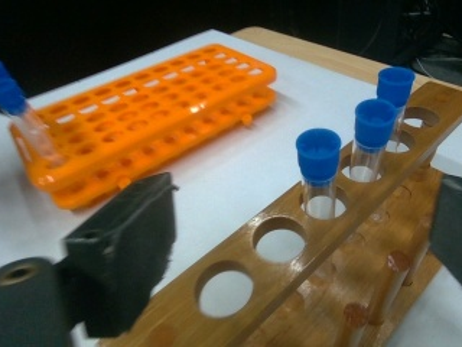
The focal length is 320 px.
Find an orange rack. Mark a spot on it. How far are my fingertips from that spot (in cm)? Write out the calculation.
Where the fingertips would meet: pixel (295, 191), depth ≈ 11.2 cm
Orange rack: pixel (130, 125), depth ≈ 27.8 cm
Ahead = object depth - fingertip depth = 27.8 - 11.2 = 16.6 cm
Right of the fingertips ≈ -13.3 cm
Down from the fingertips ≈ -4.9 cm
Total distance = sqrt(ahead^2 + right^2 + down^2) = sqrt(16.6^2 + (-13.3)^2 + (-4.9)^2) = 21.8 cm
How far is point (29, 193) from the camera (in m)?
0.295
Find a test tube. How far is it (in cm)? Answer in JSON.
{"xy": [319, 142], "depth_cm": 11.7}
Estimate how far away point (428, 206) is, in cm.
22.7
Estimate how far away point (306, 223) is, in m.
0.139
